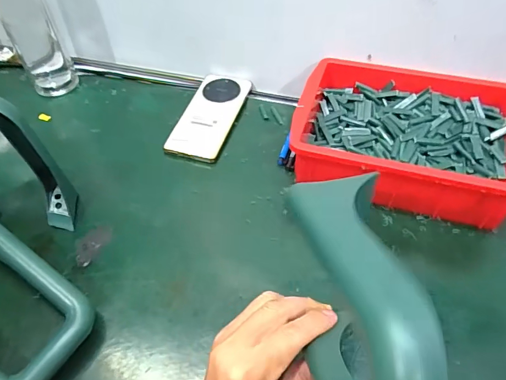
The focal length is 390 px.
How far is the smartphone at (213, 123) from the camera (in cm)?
55.0
